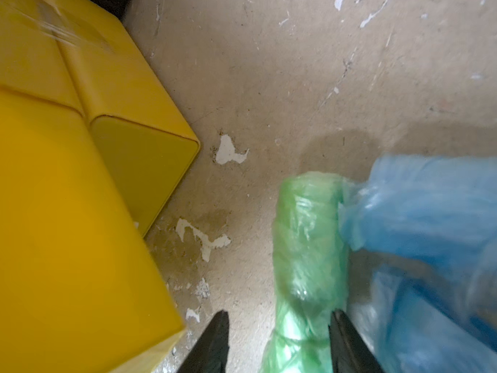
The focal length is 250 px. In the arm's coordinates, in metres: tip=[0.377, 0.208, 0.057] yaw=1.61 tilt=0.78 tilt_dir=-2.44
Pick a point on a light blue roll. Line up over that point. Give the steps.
Light blue roll: pixel (477, 213)
Where the gripper would land: (295, 312)
Offset right in the image ≈ 0.065 m
Offset up in the image ≈ 0.040 m
Image right, in the arm's axes = (cos(yaw), sin(yaw)) = (cos(1.61), sin(1.61)) = (-0.039, 0.999)
Image up, in the arm's axes = (-sin(yaw), cos(yaw)) = (-0.999, -0.039)
Move = offset right * image right + offset up * image up = 0.065 * (-0.039, 0.999) + 0.040 * (-0.999, -0.039) = (-0.042, 0.063) m
New position = tip + move = (0.377, 0.208) + (-0.042, 0.063) = (0.335, 0.271) m
Length of the move = sqrt((-0.042)^2 + 0.063^2) = 0.076 m
Lined up before the move (within 0.02 m)? 0.076 >= 0.02, so no
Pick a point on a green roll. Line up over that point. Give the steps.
Green roll: pixel (310, 239)
Where the gripper would land: (295, 312)
Offset right in the image ≈ 0.009 m
Offset up in the image ≈ 0.030 m
Image right, in the arm's axes = (cos(yaw), sin(yaw)) = (cos(1.61), sin(1.61)) = (-0.039, 0.999)
Image up, in the arm's axes = (-sin(yaw), cos(yaw)) = (-0.999, -0.039)
Move = offset right * image right + offset up * image up = 0.009 * (-0.039, 0.999) + 0.030 * (-0.999, -0.039) = (-0.030, 0.008) m
New position = tip + move = (0.377, 0.208) + (-0.030, 0.008) = (0.347, 0.216) m
Length of the move = sqrt((-0.030)^2 + 0.008^2) = 0.031 m
Lined up before the move (within 0.02 m)? 0.031 >= 0.02, so no
